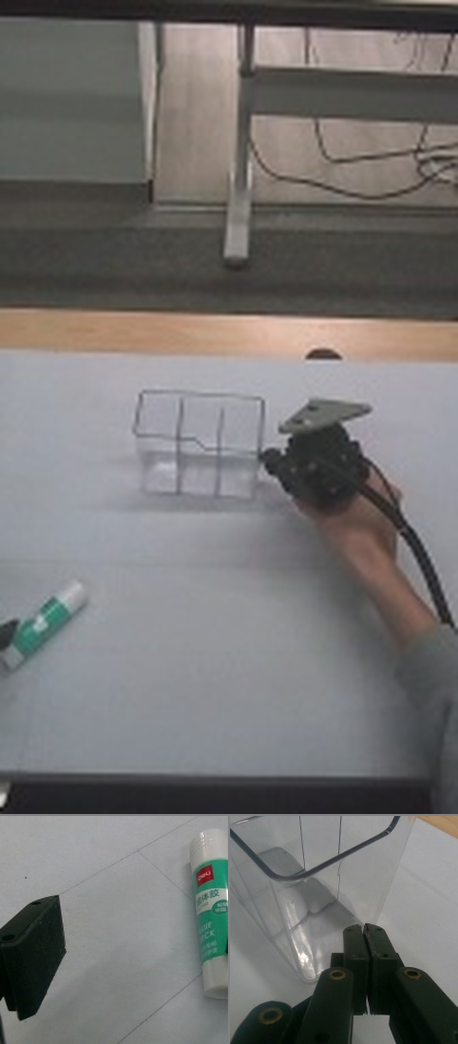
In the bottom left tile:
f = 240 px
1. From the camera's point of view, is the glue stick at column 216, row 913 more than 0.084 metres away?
Yes.
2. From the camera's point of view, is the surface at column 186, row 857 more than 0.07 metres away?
Yes.
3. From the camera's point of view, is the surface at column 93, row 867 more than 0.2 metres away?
No.
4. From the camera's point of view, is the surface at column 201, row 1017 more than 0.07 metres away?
Yes.
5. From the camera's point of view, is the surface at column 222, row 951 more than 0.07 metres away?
Yes.
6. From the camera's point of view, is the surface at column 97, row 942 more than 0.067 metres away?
Yes.
